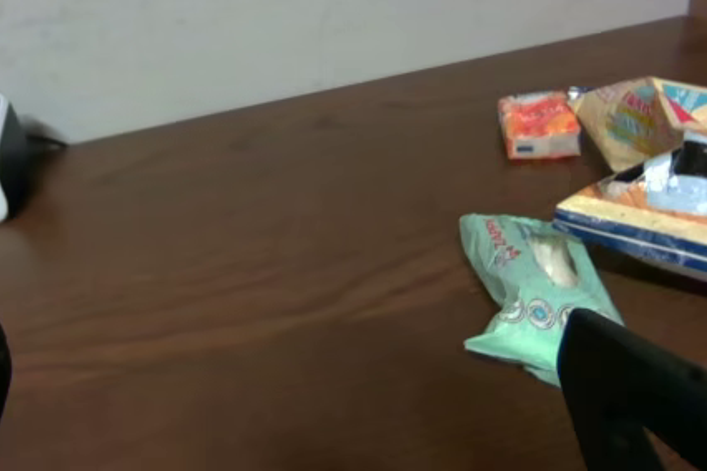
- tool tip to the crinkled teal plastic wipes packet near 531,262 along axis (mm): 165
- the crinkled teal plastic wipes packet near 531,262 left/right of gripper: right
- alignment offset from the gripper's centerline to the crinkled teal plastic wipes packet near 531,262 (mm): right by 132, down by 90
